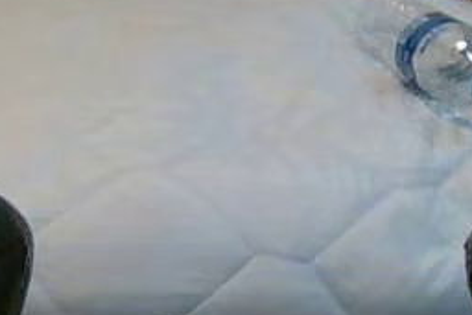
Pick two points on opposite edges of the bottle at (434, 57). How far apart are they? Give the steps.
Real size ≈ 6.1 cm
Endpoints: (410, 87), (463, 23)
Size in the image = √((463 − 410)² + (87 − 23)²) = 83 px
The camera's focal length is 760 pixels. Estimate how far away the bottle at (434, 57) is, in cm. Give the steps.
Distance from the camera = focal length × real size / size in the image = 760 × 6.1 / 83 = 55.9 cm
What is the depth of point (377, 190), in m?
0.49
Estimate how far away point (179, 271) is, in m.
0.45
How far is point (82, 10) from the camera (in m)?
0.78
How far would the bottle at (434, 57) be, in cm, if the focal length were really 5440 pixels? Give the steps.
Distance from the camera = focal length × real size / size in the image = 5440 × 6.1 / 83 = 399.8 cm
